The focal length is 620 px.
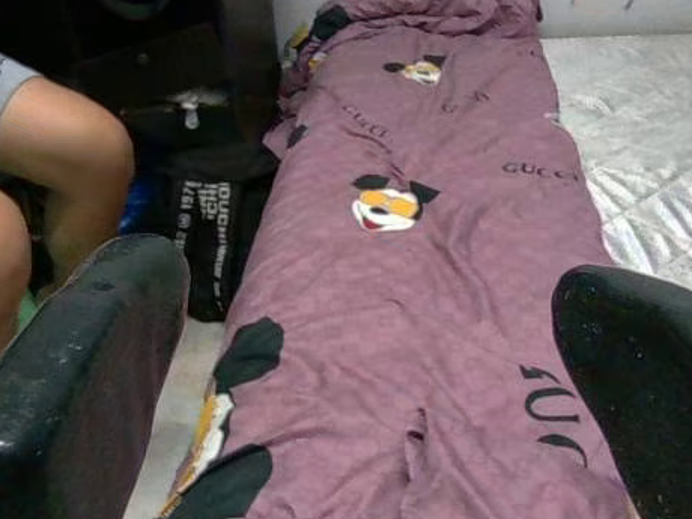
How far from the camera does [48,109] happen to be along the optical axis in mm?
837

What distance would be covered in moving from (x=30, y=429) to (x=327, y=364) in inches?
20.67

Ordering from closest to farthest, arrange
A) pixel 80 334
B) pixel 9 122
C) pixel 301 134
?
pixel 80 334
pixel 9 122
pixel 301 134

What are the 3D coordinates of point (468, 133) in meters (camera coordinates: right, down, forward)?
(0.185, -0.193, 0.927)

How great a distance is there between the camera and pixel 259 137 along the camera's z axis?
1.269 m

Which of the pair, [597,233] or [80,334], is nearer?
[80,334]

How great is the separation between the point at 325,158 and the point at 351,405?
18.57 inches

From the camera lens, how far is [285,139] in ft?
4.070

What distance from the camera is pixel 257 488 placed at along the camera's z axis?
0.473m

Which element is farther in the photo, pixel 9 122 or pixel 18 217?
pixel 9 122

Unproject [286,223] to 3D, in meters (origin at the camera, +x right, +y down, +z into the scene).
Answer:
(-0.079, -0.047, 0.794)

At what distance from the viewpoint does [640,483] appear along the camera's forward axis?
82 millimetres

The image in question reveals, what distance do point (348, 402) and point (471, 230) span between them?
297mm

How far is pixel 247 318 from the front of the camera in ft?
2.176

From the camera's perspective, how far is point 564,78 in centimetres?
114.4

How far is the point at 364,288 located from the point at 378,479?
24.2 centimetres

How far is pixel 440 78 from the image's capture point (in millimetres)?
1100

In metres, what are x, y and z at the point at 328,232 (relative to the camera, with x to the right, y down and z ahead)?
(-0.023, -0.034, 0.763)

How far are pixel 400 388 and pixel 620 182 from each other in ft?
1.618

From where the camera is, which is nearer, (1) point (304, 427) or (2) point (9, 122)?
(1) point (304, 427)

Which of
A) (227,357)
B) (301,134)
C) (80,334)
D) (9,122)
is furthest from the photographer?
(301,134)

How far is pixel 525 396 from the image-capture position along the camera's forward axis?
1.707 feet

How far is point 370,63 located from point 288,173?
39.6cm
